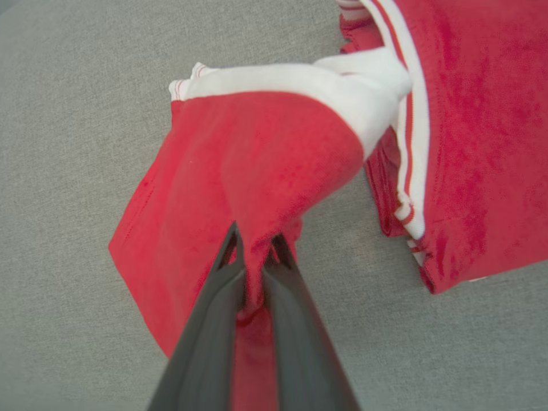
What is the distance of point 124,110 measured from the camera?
22.2cm

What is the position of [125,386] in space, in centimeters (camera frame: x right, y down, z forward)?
(-12.7, 15.6, 22.7)

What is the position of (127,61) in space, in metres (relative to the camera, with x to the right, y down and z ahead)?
(-0.126, -0.124, 0.226)

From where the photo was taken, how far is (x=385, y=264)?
18.5 cm

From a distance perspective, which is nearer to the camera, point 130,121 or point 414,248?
point 414,248

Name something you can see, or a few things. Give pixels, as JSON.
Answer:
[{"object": "red garment", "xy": [243, 171]}]

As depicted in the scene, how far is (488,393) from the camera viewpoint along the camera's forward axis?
0.586 feet

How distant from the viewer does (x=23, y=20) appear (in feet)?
0.89

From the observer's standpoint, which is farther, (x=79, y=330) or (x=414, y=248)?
(x=79, y=330)

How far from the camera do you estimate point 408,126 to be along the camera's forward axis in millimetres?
162

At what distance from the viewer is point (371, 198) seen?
0.614ft

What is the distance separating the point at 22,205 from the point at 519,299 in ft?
1.29

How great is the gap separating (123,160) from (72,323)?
15.4cm

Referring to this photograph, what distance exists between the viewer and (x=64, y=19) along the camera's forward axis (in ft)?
0.83

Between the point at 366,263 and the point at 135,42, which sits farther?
the point at 135,42

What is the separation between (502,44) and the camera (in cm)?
15.2

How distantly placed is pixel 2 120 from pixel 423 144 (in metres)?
0.38

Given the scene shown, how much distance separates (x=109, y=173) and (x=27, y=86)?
0.486ft
